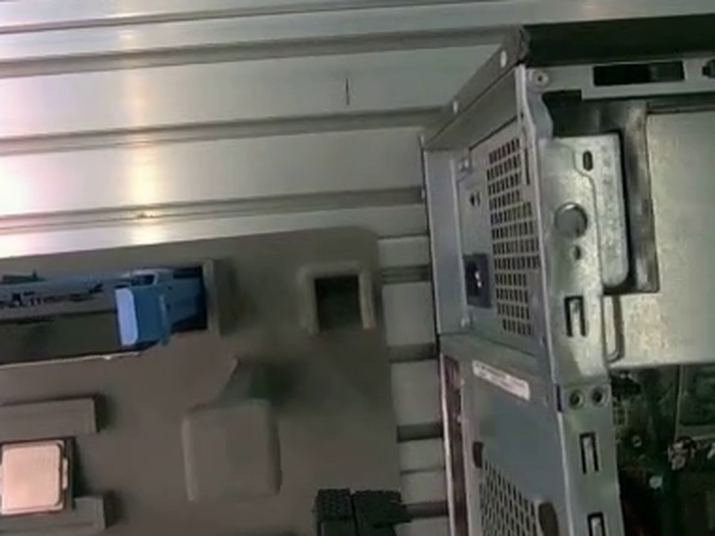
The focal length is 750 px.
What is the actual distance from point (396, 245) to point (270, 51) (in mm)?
119

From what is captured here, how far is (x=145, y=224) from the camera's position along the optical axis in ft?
1.221

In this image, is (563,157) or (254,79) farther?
(254,79)

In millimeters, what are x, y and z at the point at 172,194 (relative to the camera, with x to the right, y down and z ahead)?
(-94, -37, 373)

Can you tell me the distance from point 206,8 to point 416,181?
0.140 metres

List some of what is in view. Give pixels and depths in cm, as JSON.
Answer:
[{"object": "small chip", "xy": [32, 480], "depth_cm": 34.9}]

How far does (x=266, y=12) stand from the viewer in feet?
1.242

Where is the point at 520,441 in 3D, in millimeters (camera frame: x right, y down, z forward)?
(53, 56, 249)

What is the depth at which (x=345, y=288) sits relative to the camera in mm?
353

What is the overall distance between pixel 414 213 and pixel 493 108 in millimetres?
118

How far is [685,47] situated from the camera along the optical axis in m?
0.219

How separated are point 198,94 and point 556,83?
21.2cm

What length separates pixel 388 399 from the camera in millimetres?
377

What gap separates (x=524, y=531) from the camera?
25.4cm

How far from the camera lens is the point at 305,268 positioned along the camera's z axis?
372 millimetres

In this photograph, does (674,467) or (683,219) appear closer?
(683,219)

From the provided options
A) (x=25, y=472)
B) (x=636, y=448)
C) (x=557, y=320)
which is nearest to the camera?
(x=557, y=320)

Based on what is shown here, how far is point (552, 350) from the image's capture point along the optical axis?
0.213m
